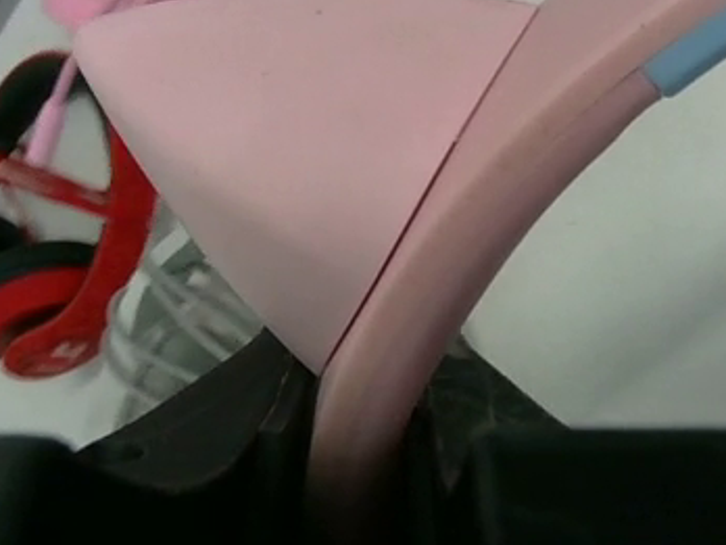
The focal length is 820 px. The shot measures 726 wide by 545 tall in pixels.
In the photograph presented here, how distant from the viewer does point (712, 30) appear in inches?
3.02

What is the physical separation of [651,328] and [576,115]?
10.73 inches

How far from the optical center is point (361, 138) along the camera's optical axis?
0.297 ft

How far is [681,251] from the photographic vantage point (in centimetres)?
32.3

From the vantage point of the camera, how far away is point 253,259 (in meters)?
0.097

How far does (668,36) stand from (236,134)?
1.93 inches

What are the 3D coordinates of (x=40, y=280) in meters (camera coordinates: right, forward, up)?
(-0.170, 0.441, -0.004)

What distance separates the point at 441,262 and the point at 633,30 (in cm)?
3.0

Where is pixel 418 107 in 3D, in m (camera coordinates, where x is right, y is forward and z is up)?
(0.006, 0.090, 0.018)

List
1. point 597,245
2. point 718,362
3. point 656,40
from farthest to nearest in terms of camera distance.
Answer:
1. point 597,245
2. point 718,362
3. point 656,40

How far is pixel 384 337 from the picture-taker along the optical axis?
0.290 feet

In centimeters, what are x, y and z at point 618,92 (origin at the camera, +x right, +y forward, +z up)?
(2.6, 8.0, 1.8)

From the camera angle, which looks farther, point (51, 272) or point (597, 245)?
point (51, 272)

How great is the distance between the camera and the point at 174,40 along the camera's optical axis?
10.3 cm

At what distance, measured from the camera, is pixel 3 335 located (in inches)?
17.75

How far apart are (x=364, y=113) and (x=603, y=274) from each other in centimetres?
27.0

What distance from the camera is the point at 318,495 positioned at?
3.67 inches

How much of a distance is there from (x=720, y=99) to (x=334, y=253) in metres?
0.269

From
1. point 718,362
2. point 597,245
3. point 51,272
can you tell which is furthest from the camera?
point 51,272

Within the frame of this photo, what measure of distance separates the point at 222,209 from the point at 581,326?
0.906ft

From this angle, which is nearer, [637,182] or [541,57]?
[541,57]

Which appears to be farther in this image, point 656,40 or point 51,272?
point 51,272

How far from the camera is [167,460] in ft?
0.243
